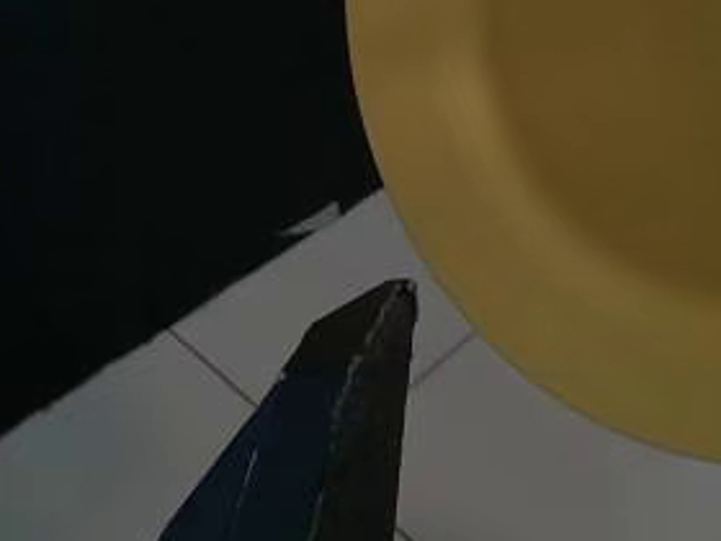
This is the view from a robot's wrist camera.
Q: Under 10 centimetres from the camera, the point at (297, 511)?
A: yes
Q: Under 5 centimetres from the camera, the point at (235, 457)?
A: no
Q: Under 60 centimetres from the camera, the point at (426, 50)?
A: yes
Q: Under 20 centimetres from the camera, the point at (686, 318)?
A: no
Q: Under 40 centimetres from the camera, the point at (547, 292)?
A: yes
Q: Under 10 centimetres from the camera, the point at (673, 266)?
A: no
